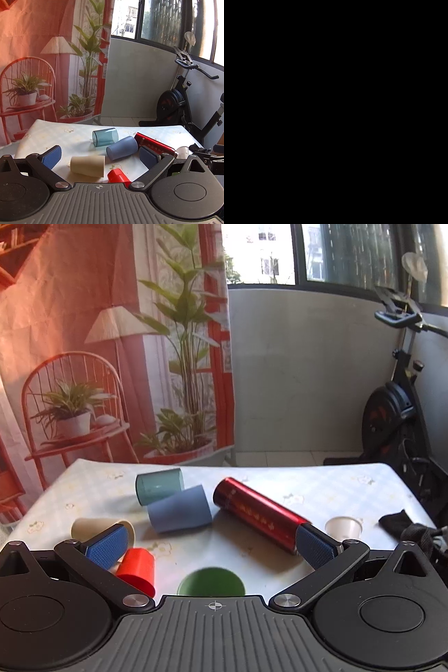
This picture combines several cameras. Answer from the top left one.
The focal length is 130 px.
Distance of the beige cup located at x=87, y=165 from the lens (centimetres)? Around 36.6 cm.
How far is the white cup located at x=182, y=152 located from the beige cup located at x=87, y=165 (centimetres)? Roughly 39.7 cm in a straight line.
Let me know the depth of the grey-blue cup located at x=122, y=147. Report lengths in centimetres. Somewhere near 45.4 cm.
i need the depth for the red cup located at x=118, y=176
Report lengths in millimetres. It's roughly 347 mm from the lens.
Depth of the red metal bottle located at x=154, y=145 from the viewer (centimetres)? Somewhere near 47.9 cm.
